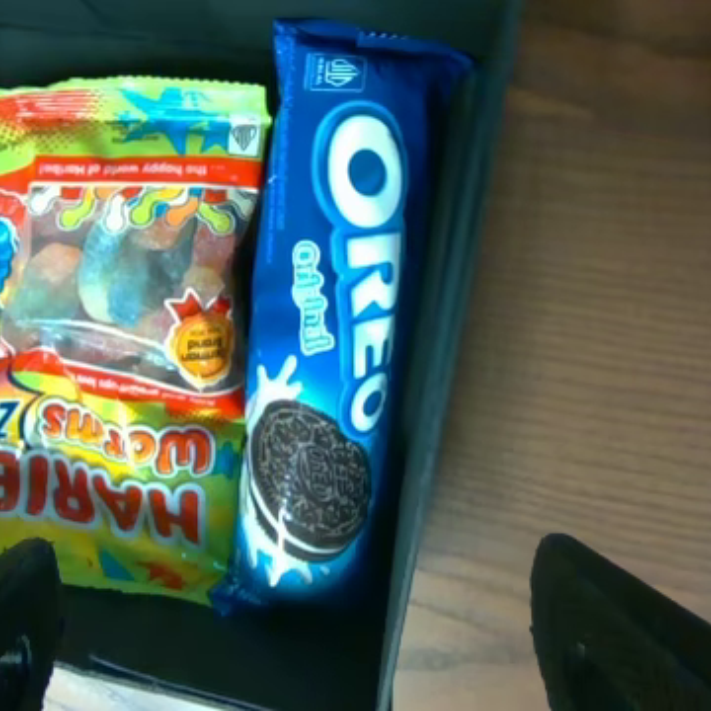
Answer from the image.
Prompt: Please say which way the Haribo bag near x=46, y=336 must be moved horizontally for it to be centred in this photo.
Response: right

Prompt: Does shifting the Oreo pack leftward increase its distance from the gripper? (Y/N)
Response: N.

